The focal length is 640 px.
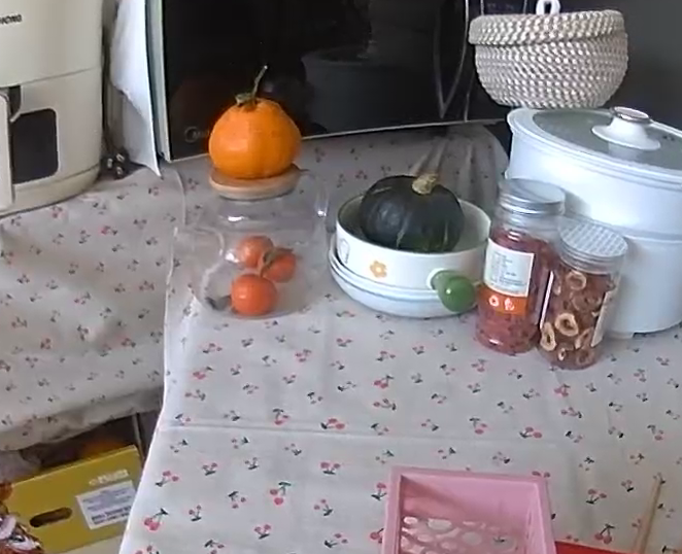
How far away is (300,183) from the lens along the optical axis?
1.962 feet

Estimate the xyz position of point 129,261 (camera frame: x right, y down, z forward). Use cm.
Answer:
(-24.1, -2.7, 70.0)

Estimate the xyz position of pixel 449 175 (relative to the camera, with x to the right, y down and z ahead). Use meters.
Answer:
(0.144, -0.142, 0.857)

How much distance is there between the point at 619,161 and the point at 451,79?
0.32m

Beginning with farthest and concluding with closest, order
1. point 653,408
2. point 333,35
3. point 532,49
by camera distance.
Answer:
point 333,35, point 532,49, point 653,408

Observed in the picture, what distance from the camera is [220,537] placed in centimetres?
37.3

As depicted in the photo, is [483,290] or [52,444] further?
[52,444]

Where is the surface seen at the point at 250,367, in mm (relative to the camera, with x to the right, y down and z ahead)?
(-76, 74, 526)

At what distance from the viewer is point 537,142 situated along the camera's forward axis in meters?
0.54

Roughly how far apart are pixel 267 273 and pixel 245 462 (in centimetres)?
24.9

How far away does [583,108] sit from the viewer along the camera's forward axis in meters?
0.62

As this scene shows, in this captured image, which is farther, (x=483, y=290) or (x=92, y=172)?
(x=92, y=172)

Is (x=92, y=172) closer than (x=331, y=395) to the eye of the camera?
No

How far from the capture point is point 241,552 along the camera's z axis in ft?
1.19

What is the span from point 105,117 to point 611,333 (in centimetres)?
60.8

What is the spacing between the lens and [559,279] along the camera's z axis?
0.51m

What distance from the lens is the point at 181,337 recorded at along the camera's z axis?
1.947ft

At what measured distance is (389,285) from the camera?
0.57m

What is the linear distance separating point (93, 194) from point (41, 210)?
0.204ft

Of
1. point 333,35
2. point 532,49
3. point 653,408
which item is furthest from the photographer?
point 333,35

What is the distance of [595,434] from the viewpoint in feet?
1.50

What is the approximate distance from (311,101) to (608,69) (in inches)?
12.50

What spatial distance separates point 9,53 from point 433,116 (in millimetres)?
500
